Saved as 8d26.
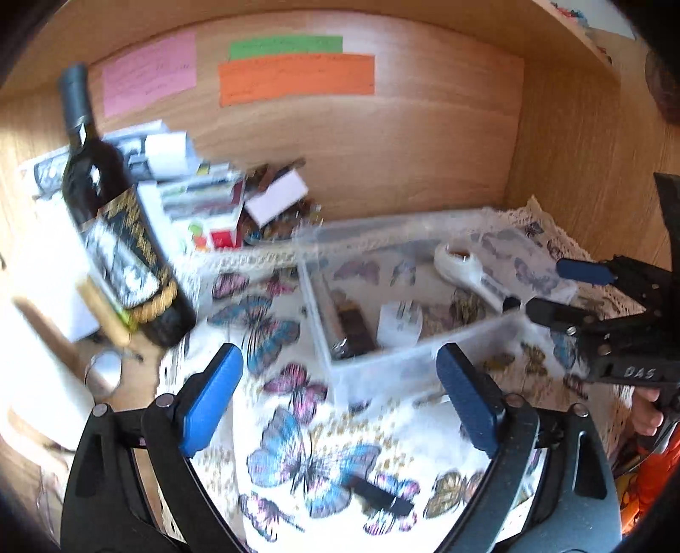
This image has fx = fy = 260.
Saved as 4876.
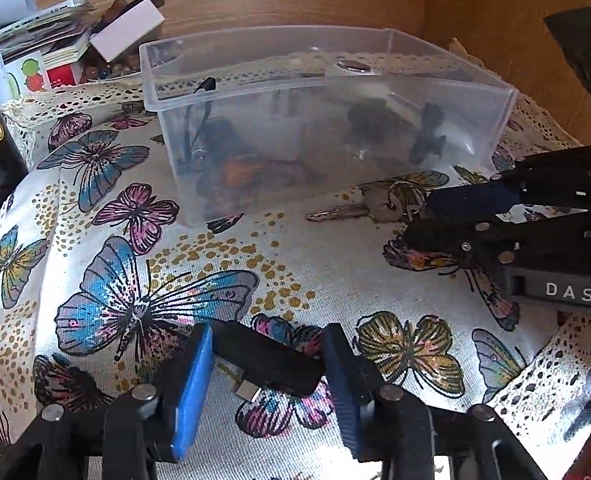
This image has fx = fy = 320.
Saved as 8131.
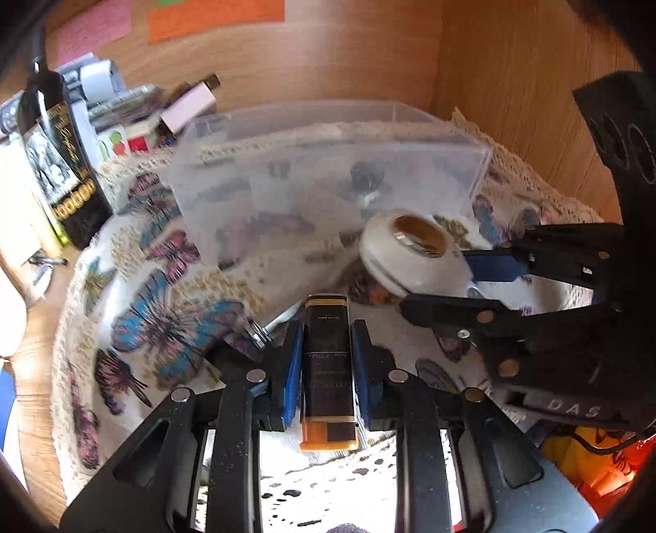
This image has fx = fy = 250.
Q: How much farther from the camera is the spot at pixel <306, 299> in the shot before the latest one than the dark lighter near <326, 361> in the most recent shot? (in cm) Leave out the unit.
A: 3.3
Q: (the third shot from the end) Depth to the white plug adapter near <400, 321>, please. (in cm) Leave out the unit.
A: 21.2
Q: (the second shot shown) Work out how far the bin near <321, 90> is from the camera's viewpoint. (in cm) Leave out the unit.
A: 13.0
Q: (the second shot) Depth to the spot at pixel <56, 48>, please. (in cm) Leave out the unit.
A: 17.3
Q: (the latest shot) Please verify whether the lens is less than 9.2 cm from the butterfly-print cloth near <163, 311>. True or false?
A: false
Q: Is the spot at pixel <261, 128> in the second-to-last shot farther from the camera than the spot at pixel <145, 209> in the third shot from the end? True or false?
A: false
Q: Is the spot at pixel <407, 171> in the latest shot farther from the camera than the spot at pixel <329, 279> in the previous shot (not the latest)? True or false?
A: true
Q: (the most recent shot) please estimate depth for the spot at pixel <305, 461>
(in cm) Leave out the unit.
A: 8.7
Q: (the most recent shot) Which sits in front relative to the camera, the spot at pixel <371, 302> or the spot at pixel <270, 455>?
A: spot at pixel <270, 455>
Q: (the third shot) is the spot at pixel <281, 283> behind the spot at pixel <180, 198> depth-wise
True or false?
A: true
